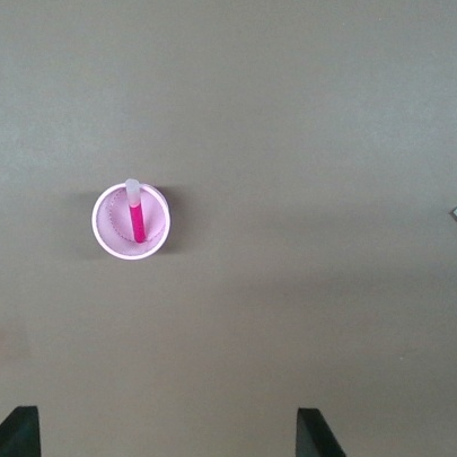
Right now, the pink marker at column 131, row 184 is 14.2 inches from the gripper tips.
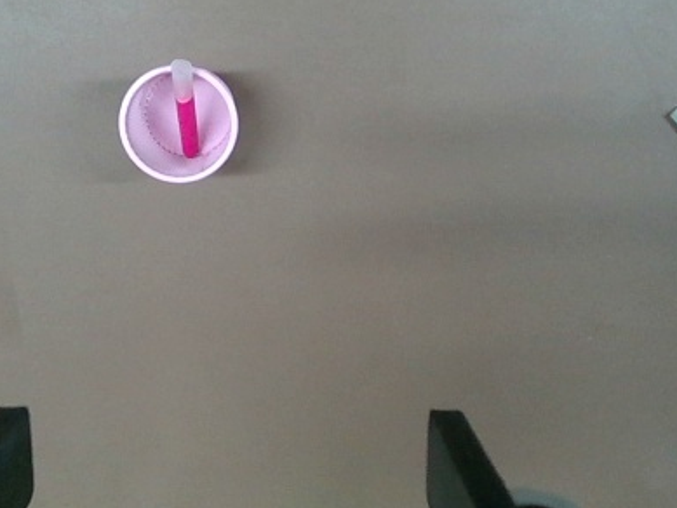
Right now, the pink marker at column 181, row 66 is 14.4 inches from the gripper tips.
